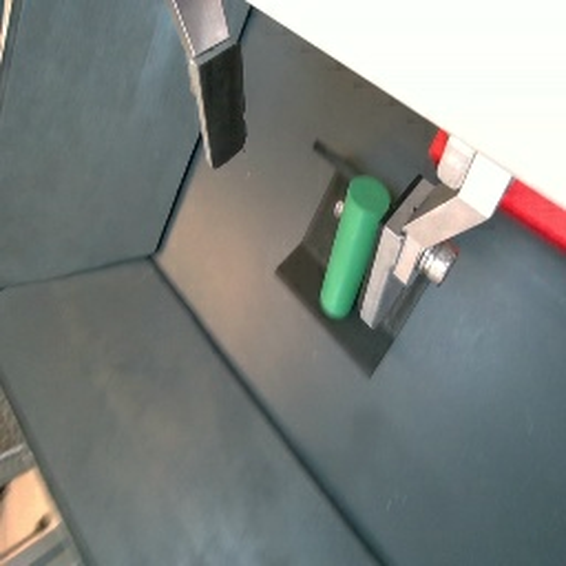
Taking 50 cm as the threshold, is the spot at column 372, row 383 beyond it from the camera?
No
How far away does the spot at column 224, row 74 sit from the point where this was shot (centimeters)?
Roughly 13.3 cm
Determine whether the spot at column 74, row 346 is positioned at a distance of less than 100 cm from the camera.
Yes
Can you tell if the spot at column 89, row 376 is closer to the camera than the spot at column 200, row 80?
No
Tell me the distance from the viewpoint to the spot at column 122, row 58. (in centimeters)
Roughly 38.1 cm
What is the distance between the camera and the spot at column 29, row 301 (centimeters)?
Roughly 45.1 cm
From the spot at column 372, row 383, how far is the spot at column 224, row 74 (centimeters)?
Roughly 27.7 cm
